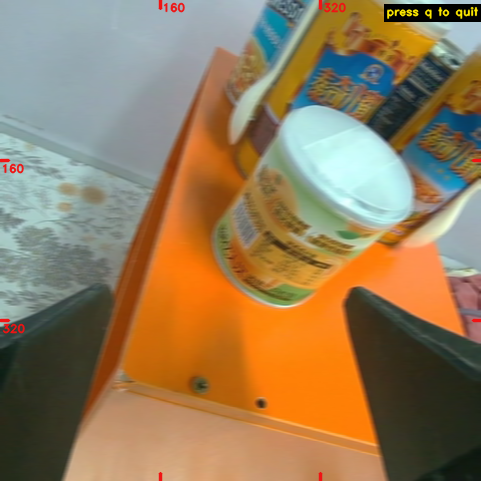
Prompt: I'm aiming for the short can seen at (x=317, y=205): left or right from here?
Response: right

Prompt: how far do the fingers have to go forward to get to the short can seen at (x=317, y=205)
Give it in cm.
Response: 4.0

